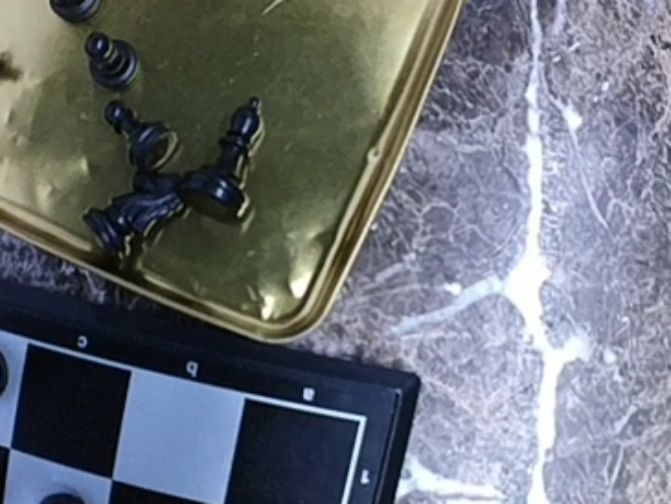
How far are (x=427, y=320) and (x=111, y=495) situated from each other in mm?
104

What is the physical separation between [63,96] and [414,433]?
0.15 metres

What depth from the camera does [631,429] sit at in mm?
187

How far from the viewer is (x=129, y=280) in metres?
0.17

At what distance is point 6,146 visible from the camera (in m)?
0.18

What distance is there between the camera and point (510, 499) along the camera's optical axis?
18.2cm

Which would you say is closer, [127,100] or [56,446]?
[56,446]

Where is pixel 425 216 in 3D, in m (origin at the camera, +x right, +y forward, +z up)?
(0.027, 0.189, 0.011)

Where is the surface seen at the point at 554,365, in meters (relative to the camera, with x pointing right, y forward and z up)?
(0.068, 0.187, -0.035)

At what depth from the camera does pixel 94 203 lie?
180 mm

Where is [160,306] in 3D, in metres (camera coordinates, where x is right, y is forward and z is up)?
(-0.051, 0.180, -0.016)

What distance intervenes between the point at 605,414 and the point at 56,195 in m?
0.19

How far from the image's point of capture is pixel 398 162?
0.17 metres

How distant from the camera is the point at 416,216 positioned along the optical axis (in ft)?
0.62

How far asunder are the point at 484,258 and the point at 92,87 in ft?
0.44

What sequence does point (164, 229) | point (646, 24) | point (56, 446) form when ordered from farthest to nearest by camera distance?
point (646, 24)
point (164, 229)
point (56, 446)

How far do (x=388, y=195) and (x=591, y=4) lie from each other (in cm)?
10.4

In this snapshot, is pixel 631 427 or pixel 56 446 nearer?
pixel 56 446

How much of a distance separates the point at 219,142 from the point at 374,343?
0.242 feet

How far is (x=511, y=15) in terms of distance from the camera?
7.78 inches

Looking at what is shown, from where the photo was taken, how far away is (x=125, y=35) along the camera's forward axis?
185 mm

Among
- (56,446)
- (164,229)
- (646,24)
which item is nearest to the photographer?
(56,446)
